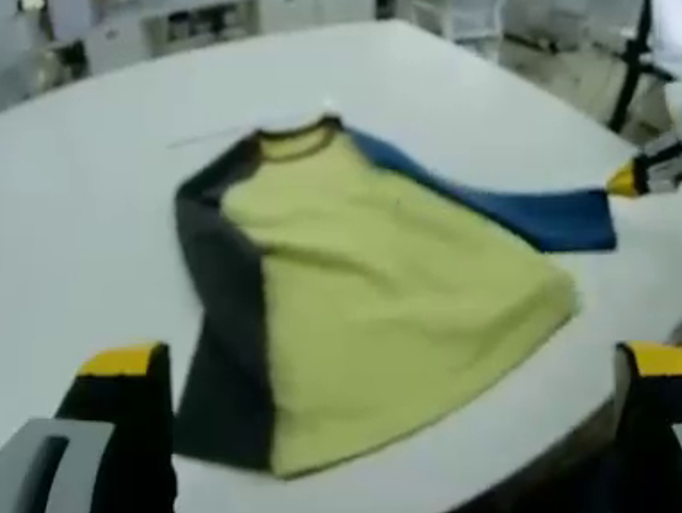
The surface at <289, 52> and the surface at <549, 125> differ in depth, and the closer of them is the surface at <549, 125>.
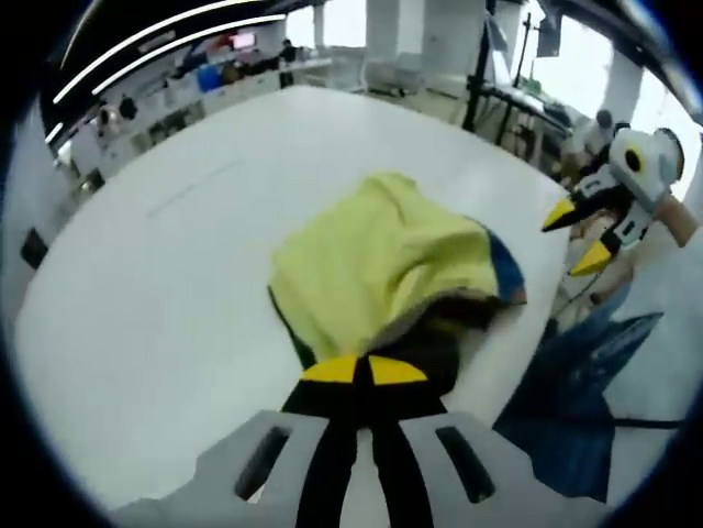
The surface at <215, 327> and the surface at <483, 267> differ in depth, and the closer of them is the surface at <215, 327>.
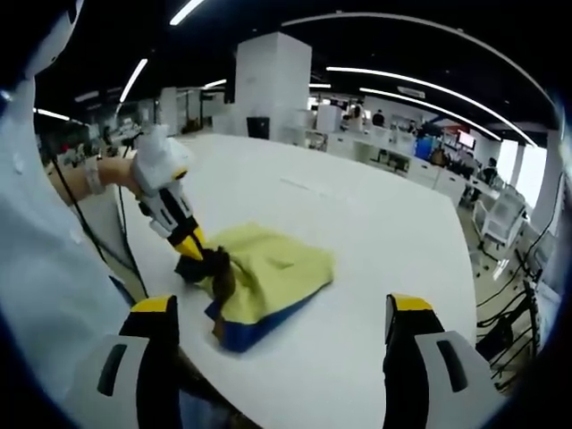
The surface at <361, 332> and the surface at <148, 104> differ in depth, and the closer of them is the surface at <361, 332>.
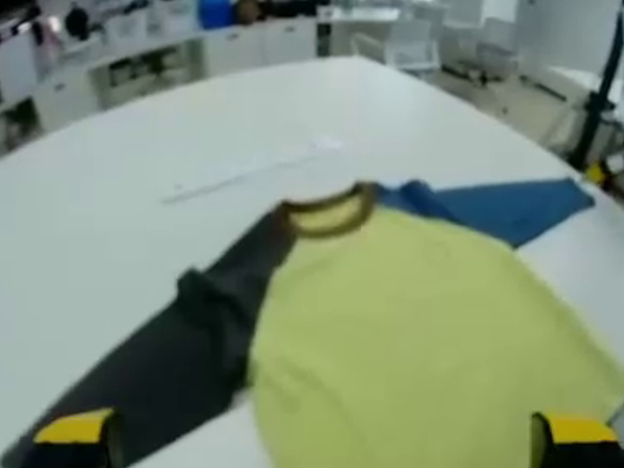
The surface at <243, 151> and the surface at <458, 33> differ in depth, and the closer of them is the surface at <243, 151>.
